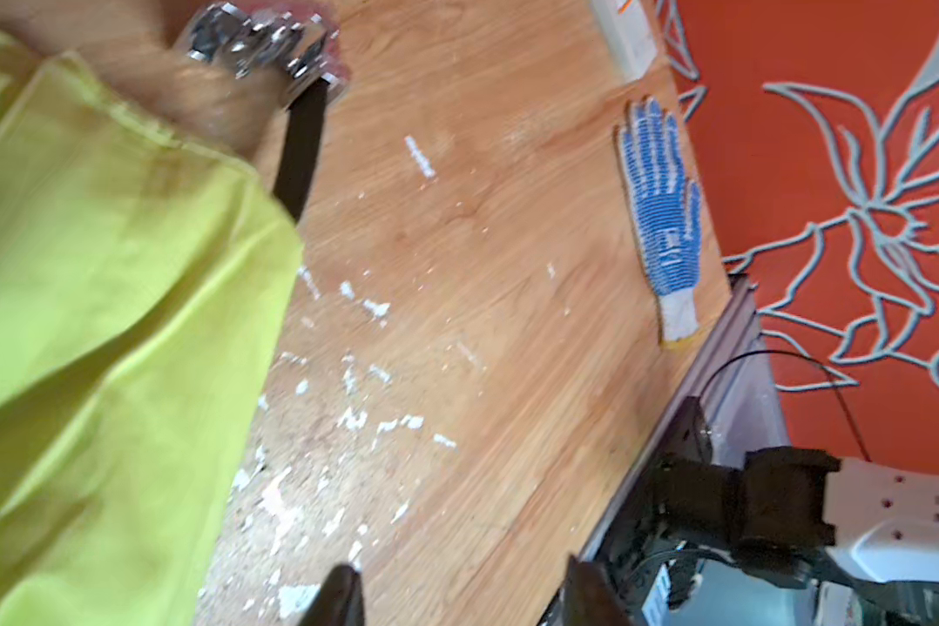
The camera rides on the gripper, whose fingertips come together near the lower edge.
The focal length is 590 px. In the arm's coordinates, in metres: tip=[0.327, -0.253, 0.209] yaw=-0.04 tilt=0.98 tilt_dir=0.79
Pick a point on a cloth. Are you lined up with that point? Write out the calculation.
Cloth: at (13, 480)
Spot straight below the gripper: (189, 496)
Offset right in the picture ≈ -0.043 m
Offset up in the picture ≈ 0.009 m
Picture right, in the arm's axes = (cos(yaw), sin(yaw)) = (cos(-0.04), sin(-0.04)) = (0.999, -0.040)
Picture up, in the arm's axes = (-sin(yaw), cos(yaw)) = (0.040, 0.999)
Move = offset right × picture right + offset up × picture up = -0.043 × (0.999, -0.040) + 0.009 × (0.040, 0.999) = (-0.043, 0.011) m
Goal = tip + move = (0.327, -0.253) + (-0.043, 0.011) = (0.284, -0.242) m
Length of the move = √((-0.043)² + 0.011²) = 0.044 m
Lined up (within 0.02 m)? 0.044 ≥ 0.02, so no
